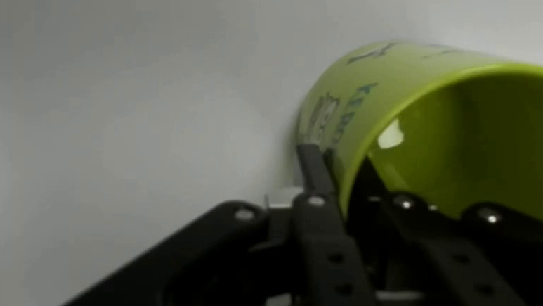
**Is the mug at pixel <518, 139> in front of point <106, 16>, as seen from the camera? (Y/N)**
Y

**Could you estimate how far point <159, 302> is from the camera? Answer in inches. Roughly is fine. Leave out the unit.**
4

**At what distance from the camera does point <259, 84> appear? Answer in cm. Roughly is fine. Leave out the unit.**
23

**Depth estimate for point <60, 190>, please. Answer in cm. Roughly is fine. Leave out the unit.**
24

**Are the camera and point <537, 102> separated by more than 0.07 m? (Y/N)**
Y

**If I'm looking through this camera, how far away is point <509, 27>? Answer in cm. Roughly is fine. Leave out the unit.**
23

